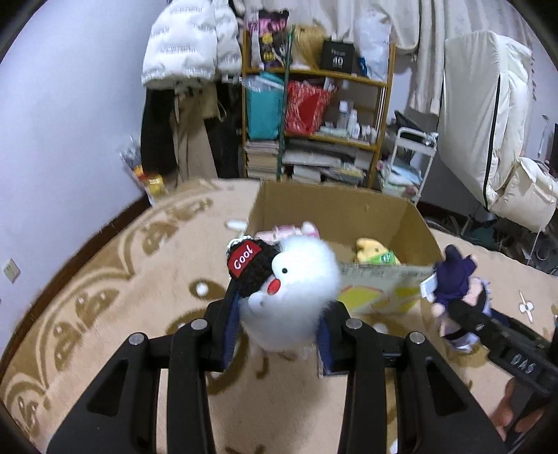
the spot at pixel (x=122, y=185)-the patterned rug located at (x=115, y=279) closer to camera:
the patterned rug located at (x=115, y=279)
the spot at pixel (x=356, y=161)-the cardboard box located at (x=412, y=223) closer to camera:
the cardboard box located at (x=412, y=223)
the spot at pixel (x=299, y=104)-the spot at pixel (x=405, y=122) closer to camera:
the spot at pixel (x=405, y=122)
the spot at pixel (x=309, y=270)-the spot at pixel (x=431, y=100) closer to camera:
the spot at pixel (x=309, y=270)
